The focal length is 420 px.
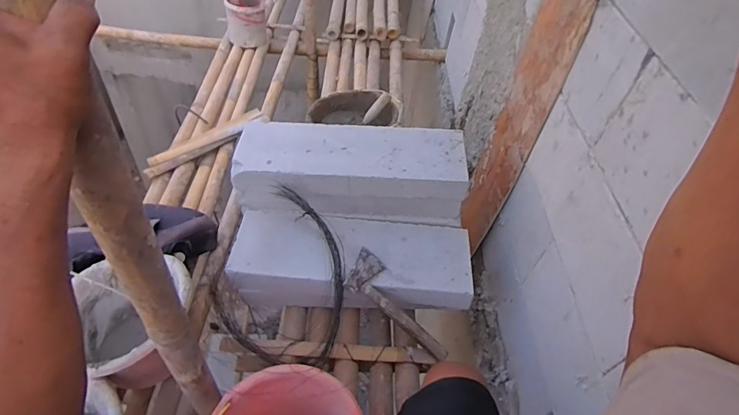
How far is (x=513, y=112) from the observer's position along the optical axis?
1189 millimetres

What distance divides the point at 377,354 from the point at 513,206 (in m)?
0.538

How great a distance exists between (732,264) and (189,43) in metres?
2.545

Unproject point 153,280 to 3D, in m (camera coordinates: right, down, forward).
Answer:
(-0.271, 0.091, 0.527)

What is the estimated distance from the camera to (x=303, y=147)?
1.115m

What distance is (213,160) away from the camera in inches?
59.84

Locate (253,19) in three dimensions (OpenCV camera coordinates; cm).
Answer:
(-53.8, -87.0, 195.3)

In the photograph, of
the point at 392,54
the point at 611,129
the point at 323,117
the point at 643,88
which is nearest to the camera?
the point at 643,88

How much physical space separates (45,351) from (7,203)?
0.110 meters

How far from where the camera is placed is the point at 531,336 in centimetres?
102.2

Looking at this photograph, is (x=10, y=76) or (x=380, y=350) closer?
(x=10, y=76)

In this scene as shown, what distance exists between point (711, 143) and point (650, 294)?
0.121 m

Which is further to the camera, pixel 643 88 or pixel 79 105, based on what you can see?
pixel 643 88

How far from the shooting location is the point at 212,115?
170.3cm

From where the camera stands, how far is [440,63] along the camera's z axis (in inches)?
87.65

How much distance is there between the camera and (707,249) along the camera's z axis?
29.2 cm

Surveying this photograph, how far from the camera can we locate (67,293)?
1.065 ft

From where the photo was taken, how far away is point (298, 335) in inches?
43.92

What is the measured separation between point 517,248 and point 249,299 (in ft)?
2.341

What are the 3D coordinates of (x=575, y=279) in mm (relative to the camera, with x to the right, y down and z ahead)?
(406, 142, 843)

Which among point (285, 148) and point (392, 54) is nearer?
point (285, 148)

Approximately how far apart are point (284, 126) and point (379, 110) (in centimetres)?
36.7

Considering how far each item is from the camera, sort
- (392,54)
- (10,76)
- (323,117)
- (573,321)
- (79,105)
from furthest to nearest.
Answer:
(392,54) > (323,117) > (573,321) > (79,105) > (10,76)
